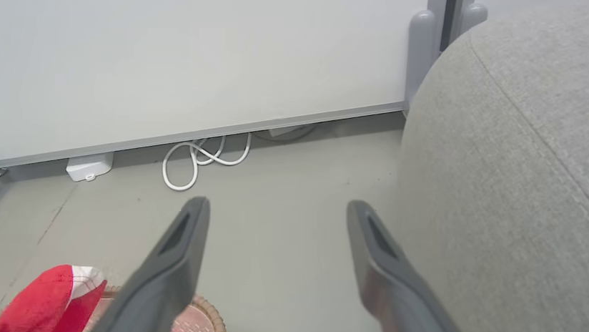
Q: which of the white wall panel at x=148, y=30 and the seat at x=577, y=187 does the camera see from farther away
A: The white wall panel
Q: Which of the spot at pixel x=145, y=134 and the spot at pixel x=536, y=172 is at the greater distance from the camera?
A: The spot at pixel x=145, y=134
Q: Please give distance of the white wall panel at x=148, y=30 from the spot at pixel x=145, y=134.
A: 0.216 meters
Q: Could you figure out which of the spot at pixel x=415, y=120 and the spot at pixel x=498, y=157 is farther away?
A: The spot at pixel x=415, y=120
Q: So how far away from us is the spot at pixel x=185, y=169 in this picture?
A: 0.746 meters
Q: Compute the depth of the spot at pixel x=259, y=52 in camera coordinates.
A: 0.606 meters
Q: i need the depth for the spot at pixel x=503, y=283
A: 0.179 meters
